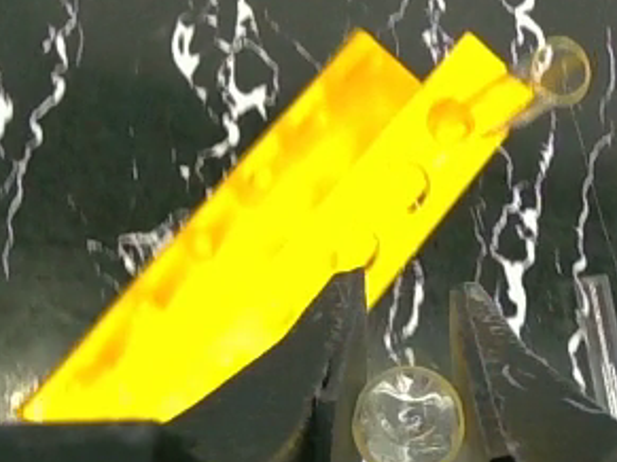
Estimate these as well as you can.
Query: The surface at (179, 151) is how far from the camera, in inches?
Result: 15.7
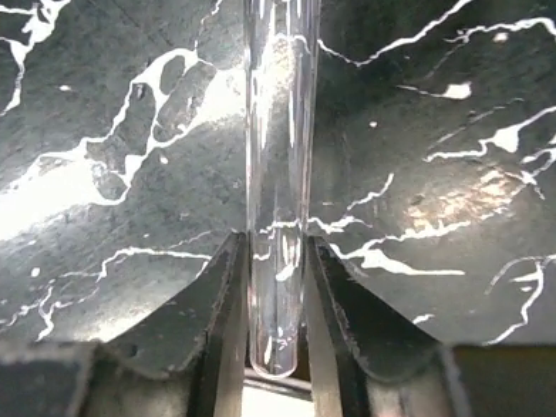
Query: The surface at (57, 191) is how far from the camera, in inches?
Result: 8.0
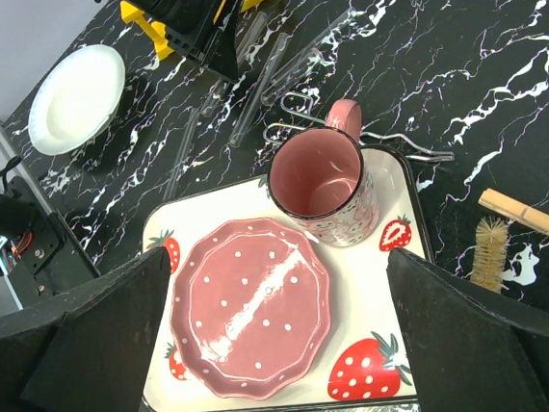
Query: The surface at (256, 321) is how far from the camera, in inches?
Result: 16.5
